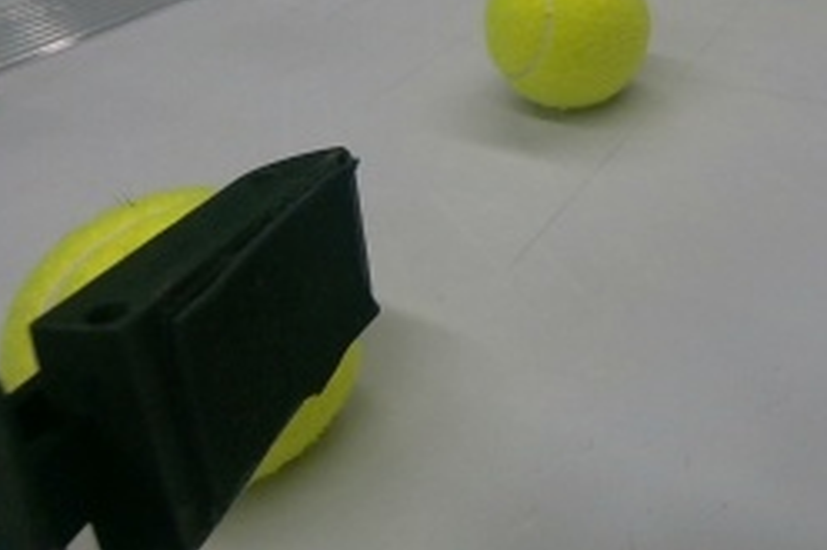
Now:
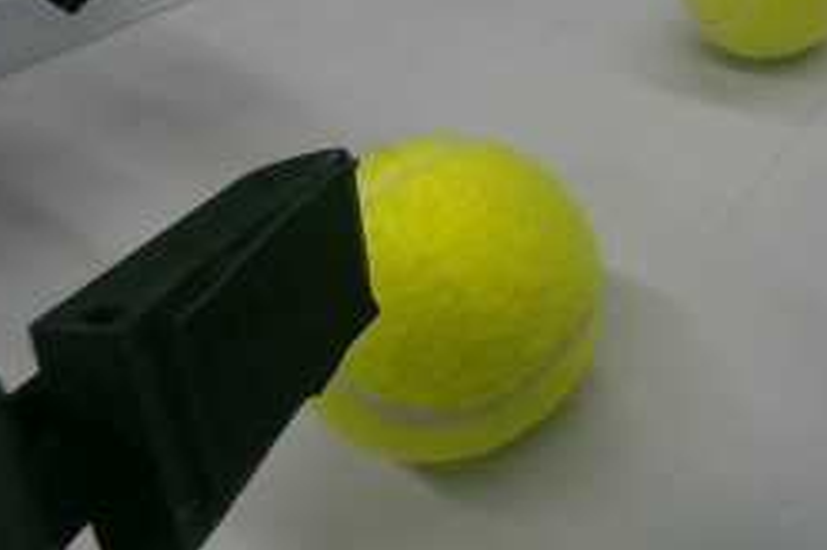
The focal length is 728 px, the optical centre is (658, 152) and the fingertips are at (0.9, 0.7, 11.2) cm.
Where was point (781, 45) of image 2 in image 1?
[582, 94]
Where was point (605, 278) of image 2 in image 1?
[392, 319]
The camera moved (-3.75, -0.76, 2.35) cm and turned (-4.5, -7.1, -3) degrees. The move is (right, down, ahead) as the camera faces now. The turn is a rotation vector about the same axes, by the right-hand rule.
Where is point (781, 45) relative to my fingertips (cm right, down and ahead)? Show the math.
In image 1: (582, 94)
Lens distortion: small
Corrected for the turn = (582, 94) rotated by (4.5, 7.1, 3) degrees = (677, 35)
Shift in x = 677 - 781 = -104 px
Pixels from centre = 677 - 658 = 19 px
Depth = (focal length * move right - pixels from centre * move ahead) / shift = (728 * (-3.75) - 19 * 2.35) / (-104) = (-2730 - 44.65) / (-104) = -2774.65 / (-104) = 26.7 cm
Right of the camera = (x - centre x) * depth / focal length = (781 - 658) * 26.7 / 728 = 4.5 cm
Down from the camera = (y - centre y) * depth / focal length = (45 - 152) * 26.7 / 728 = -3.9 cm
From the fingertips = (right, down, depth) - fingertips = (4.5, -3.9, 26.7) - (0.9, 0.7, 11.2) = (3.6, -4.6, 15.5) cm
If I closed now, would that point be between the fingertips? no
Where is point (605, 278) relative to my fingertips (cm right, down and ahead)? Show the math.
In image 1: (392, 319)
Lens distortion: small
Corrected for the turn = (392, 319) rotated by (4.5, 7.1, 3) degrees = (487, 244)
Shift in x = 487 - 605 = -118 px
Pixels from centre = 487 - 658 = -171 px
Depth = (focal length * move right - pixels from centre * move ahead) / shift = (728 * (-3.75) - (-171) * 2.35) / (-118) = (-2730 - (-401.85)) / (-118) = -2328.15 / (-118) = 19.7 cm
Right of the camera = (x - centre x) * depth / focal length = (605 - 658) * 19.7 / 728 = -1.4 cm
Down from the camera = (y - centre y) * depth / focal length = (278 - 152) * 19.7 / 728 = 3.4 cm
From the fingertips = (right, down, depth) - fingertips = (-1.4, 3.4, 19.7) - (0.9, 0.7, 11.2) = (-2.3, 2.7, 8.5) cm
If I closed now, would that point be between the fingertips? no
